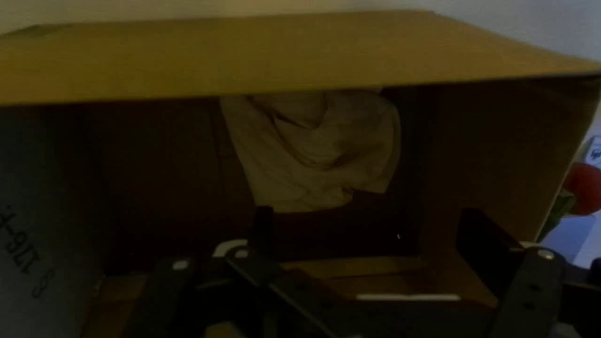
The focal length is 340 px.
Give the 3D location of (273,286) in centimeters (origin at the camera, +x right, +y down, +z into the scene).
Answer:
(-0.7, 3.0, 9.1)

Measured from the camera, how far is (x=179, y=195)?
51.5 cm

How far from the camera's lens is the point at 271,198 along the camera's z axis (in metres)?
0.50

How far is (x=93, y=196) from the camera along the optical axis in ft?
1.54

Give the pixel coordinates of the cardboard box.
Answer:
(281, 56)

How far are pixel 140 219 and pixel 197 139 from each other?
17.0 centimetres

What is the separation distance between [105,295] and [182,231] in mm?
134

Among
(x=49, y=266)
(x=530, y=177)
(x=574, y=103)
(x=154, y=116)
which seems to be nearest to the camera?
(x=574, y=103)

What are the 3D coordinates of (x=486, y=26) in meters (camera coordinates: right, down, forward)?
(0.226, -0.177, 0.421)

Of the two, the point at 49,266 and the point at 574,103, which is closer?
the point at 574,103

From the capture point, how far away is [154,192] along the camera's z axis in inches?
20.07

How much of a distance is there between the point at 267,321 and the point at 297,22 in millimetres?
322

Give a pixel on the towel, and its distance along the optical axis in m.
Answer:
[324, 155], 0.465 m

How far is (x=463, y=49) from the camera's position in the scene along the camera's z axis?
0.763 ft

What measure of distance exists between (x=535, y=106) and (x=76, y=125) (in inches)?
19.42

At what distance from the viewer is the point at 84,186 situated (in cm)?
45.1

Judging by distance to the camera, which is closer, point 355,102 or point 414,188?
point 355,102

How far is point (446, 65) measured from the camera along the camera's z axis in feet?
0.67

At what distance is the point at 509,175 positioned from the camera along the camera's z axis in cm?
30.0
